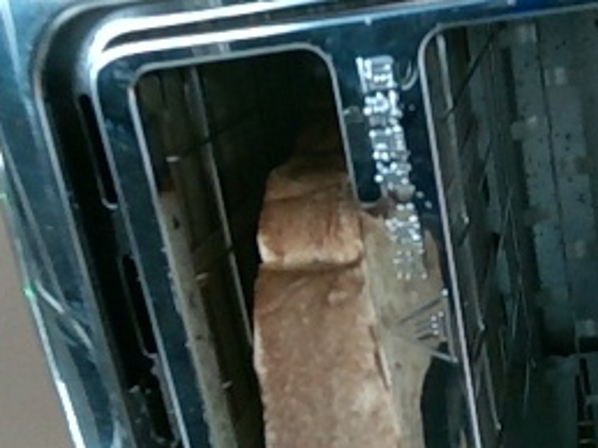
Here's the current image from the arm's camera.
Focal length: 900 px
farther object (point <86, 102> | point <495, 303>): point <495, 303>
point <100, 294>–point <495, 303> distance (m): 0.081
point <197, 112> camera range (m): 0.168
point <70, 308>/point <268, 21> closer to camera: point <268, 21>
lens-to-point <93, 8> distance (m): 0.153
